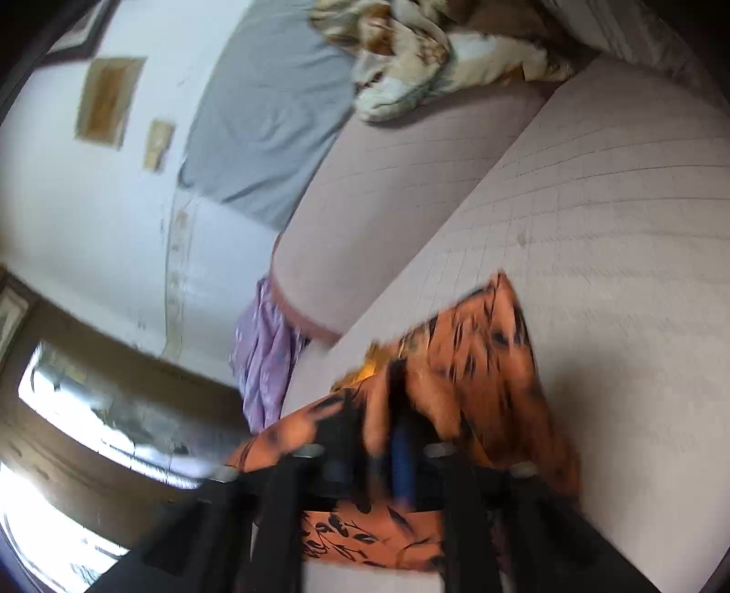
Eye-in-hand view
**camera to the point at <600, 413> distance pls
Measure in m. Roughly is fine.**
Around 0.13 meters.

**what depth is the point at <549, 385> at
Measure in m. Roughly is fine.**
Around 0.18 meters.

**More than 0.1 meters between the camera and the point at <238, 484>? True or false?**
False

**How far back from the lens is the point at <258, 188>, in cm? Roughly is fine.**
I'd say 66 centimeters.

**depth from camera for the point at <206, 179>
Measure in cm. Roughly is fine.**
It's 64 centimeters away.

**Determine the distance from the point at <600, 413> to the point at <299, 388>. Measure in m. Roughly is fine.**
Best guess: 0.63 meters.

